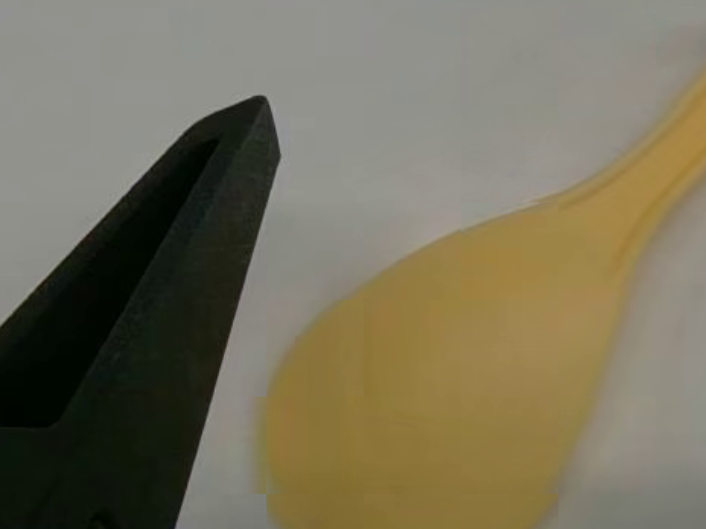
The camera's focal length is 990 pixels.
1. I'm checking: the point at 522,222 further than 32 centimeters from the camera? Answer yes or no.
No.
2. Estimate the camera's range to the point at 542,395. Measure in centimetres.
17.7 centimeters.
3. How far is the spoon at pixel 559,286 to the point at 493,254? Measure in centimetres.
1.4 centimeters.
